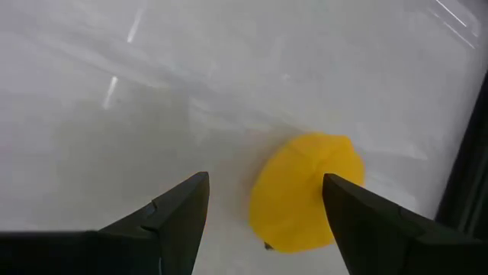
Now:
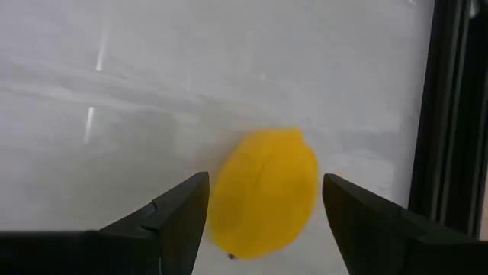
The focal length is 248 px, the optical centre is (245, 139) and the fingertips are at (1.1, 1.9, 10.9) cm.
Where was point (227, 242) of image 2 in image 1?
[266, 233]
